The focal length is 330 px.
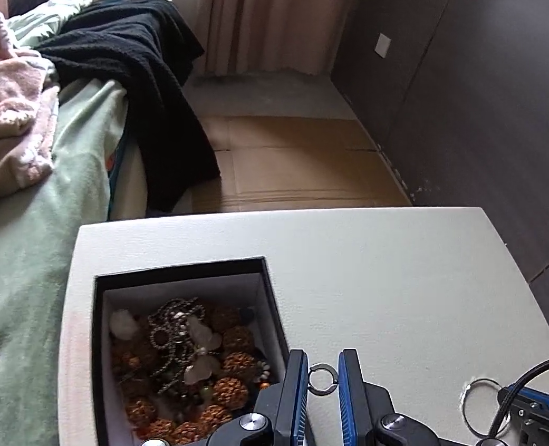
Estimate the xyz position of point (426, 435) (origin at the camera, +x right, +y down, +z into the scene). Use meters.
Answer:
(0.037, 0.053, 0.062)

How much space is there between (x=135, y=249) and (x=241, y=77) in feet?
4.743

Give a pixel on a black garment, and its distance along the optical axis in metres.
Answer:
[133, 62], 0.507 metres

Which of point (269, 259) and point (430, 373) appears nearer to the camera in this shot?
point (430, 373)

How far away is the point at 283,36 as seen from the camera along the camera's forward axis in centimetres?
133.7

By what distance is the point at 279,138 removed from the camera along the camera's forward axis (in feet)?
3.779

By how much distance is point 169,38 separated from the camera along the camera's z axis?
2.734 feet

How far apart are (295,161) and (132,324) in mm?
951

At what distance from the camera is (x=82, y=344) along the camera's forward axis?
18.8 centimetres

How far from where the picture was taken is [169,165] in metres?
0.762

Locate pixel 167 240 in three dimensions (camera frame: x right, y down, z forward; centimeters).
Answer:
(-8.8, 1.2, 25.7)

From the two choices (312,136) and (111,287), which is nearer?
(111,287)

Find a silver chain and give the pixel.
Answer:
(171, 330)

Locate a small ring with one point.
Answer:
(320,379)

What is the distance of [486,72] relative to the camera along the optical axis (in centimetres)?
63.6

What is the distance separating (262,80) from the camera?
4.869ft

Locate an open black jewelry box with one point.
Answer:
(183, 272)

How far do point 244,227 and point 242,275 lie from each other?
0.093 m

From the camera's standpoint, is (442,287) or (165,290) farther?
(442,287)

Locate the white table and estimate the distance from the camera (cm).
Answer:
(397, 268), 26.6 cm

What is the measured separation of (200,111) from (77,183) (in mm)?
1008

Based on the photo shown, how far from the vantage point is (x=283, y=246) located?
0.876ft
